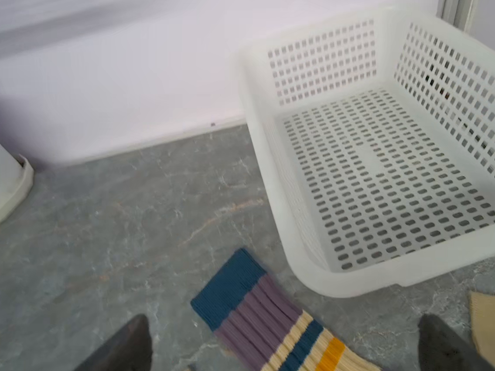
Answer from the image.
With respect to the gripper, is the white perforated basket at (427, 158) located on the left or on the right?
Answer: Right
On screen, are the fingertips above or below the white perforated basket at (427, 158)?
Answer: Below
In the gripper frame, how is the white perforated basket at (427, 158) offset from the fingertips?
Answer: 179 mm right; 69 mm down; 275 mm forward
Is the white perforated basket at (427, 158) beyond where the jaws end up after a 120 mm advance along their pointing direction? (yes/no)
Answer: Yes
